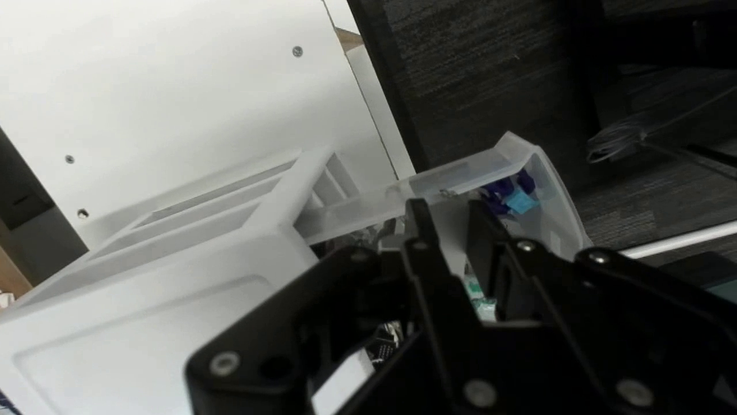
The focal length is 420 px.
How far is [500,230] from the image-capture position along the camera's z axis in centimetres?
13.9

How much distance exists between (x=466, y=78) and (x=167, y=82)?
2.984 ft

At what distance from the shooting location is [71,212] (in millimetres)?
385

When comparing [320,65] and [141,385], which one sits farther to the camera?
[320,65]

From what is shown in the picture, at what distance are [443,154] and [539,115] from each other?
10.66 inches

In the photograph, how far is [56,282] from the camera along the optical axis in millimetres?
254

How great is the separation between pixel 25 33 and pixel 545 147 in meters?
1.117

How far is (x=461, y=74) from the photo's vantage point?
3.650ft

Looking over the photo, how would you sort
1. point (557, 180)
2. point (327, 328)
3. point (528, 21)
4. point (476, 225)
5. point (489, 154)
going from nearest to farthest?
point (327, 328) → point (476, 225) → point (557, 180) → point (489, 154) → point (528, 21)

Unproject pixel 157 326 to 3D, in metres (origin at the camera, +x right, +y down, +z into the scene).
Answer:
(-0.106, 0.058, 0.211)

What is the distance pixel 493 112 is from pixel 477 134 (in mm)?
72

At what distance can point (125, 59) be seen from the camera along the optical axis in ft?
1.110

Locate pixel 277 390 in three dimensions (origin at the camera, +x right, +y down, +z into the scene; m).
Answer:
(-0.019, 0.037, 0.085)

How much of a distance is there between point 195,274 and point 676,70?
48.81 inches

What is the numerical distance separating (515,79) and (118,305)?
109.2 centimetres

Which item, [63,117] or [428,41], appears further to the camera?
[428,41]

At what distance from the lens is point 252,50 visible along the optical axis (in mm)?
332

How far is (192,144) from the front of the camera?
360 millimetres

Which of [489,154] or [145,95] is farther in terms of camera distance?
[145,95]

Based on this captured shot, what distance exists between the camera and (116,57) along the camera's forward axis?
0.338 meters

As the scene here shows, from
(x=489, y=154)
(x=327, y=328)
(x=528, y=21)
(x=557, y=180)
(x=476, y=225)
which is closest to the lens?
(x=327, y=328)

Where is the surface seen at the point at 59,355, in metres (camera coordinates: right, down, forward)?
(-0.161, 0.076, 0.219)

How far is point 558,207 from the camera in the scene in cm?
21.4
